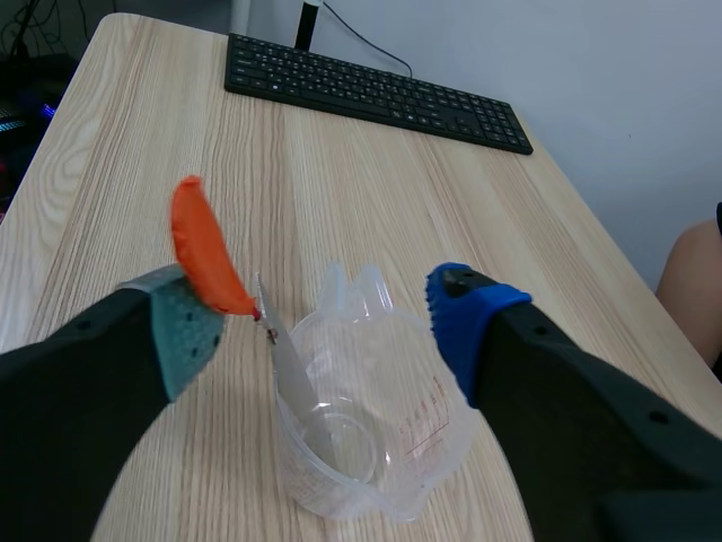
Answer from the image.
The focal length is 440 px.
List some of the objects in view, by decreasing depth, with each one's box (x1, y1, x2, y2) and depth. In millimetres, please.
1. black keyboard: [224, 34, 532, 155], 508 mm
2. clear plastic measuring cup: [275, 263, 479, 522], 278 mm

